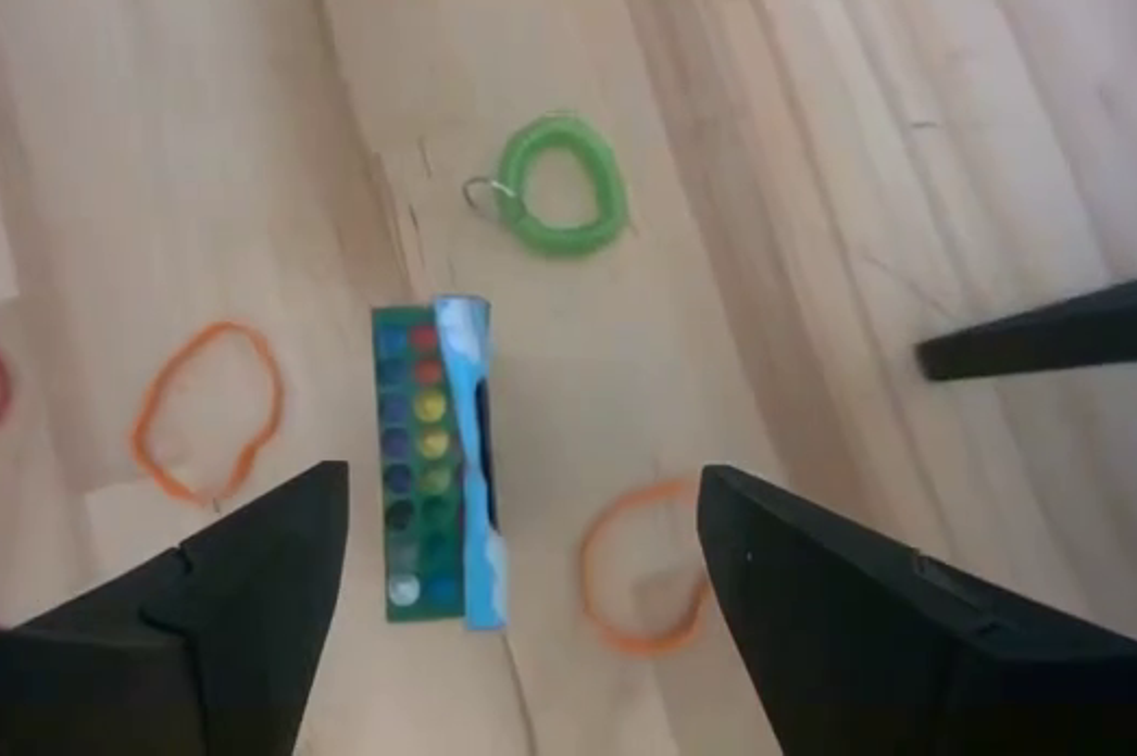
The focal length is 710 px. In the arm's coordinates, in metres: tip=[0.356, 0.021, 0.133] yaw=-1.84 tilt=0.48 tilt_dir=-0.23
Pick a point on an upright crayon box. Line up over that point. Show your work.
Upright crayon box: pixel (431, 463)
Where the gripper would land: (507, 470)
Error right in the image ≈ -0.020 m
Error up in the image ≈ 0.004 m
Image right, in the arm's axes = (cos(yaw), sin(yaw)) = (cos(-1.84), sin(-1.84)) = (-0.266, -0.964)
Image up, in the arm's axes = (-sin(yaw), cos(yaw)) = (0.964, -0.266)
Move = error right · image right + error up · image up = -0.020 · (-0.266, -0.964) + 0.004 · (0.964, -0.266) = (0.009, 0.018) m
Target = tip + move = (0.356, 0.021) + (0.009, 0.018) = (0.365, 0.039) m
Length of the move = √(0.009² + 0.018²) = 0.02012 m
Already lined up (within 0.02 m)? 0.02012 ≥ 0.02, so no
